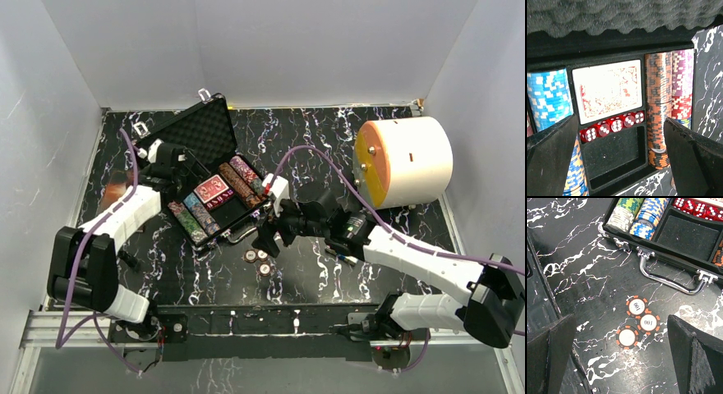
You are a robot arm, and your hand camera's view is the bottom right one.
Work out how far left or right the case handle located at 673,281 is from the claw. Reply in plain English.

8.3 centimetres right.

distance gripper fingertips→the loose chips located at 647,322? Reply in plain English.

The gap is 15.8 centimetres.

If we only count the gripper's forward direction, how far is the case handle located at 673,281 from the fingertips? Reply in plain English.

Roughly 13.0 centimetres.

